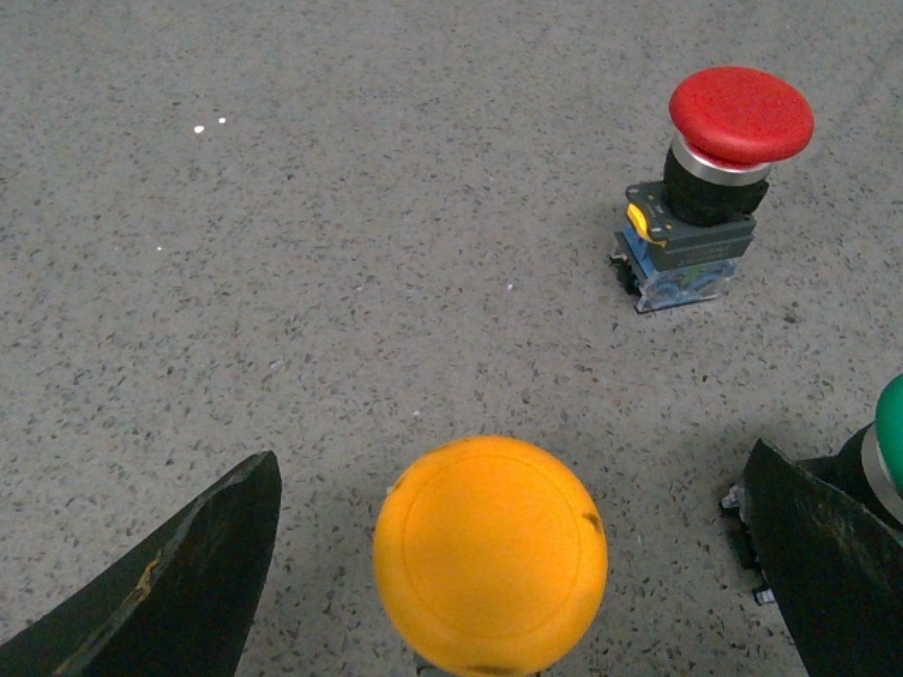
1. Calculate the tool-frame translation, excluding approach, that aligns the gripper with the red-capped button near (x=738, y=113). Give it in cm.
Move the gripper 6.8 cm right and 4.9 cm up.
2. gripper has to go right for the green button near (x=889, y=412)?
yes
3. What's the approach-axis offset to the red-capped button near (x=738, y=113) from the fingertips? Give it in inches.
Still 3.3 in.
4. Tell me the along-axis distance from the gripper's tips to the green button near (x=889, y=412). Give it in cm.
0.8 cm more.
